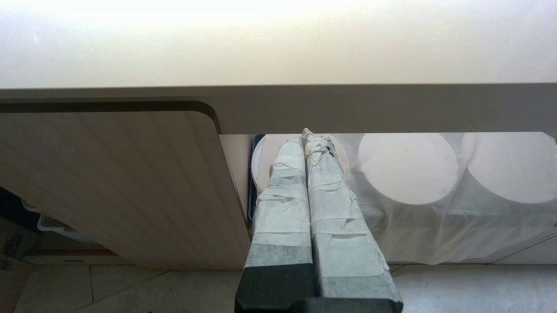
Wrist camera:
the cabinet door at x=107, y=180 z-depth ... 0.494 meters.
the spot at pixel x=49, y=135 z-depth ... 0.390 meters.
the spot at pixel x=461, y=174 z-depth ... 0.720 meters.
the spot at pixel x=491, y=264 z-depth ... 1.057 meters.
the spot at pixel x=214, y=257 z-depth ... 0.907 meters.
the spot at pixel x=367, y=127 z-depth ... 0.396 meters.
